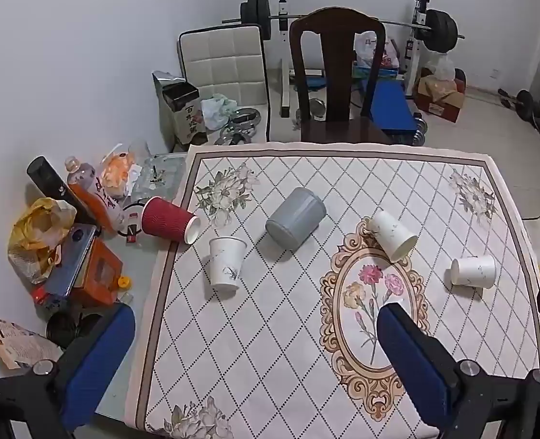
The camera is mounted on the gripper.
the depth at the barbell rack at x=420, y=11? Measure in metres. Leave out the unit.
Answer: 1.491
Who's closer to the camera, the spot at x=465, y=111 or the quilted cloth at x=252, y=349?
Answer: quilted cloth at x=252, y=349
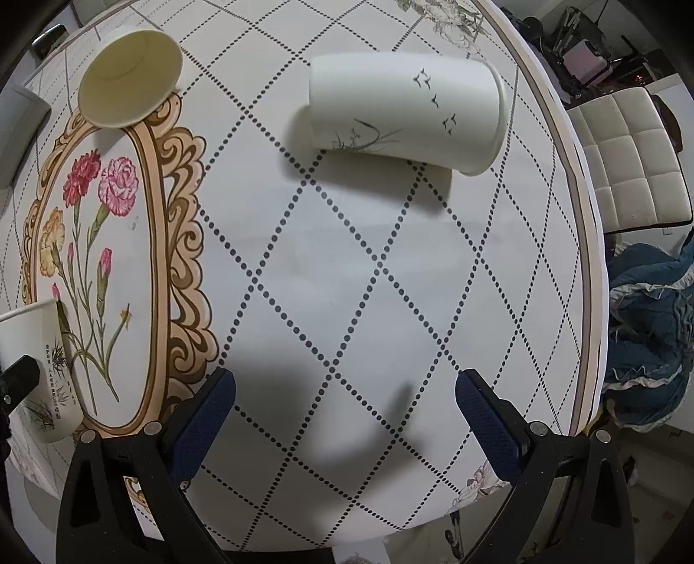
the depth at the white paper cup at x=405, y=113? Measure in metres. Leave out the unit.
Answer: 0.092
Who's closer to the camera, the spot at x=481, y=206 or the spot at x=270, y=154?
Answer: spot at x=270, y=154
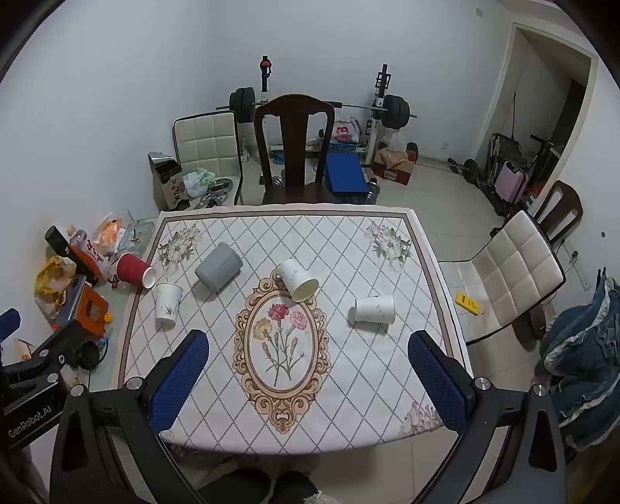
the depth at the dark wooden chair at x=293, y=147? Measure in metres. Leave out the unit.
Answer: 1.192
